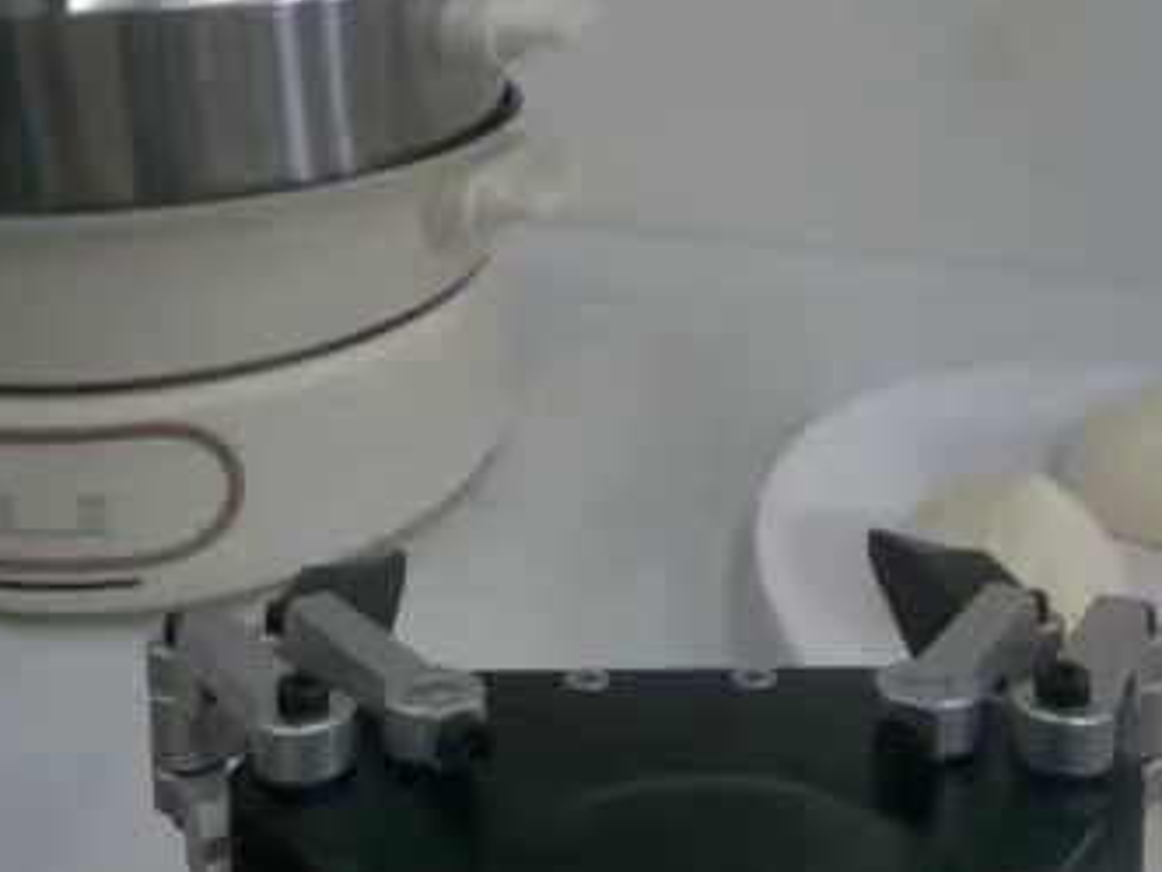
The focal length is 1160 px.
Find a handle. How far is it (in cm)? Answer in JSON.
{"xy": [505, 19], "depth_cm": 38.4}
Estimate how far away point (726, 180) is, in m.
0.739
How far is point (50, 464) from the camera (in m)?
0.358
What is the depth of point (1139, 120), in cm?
67.2
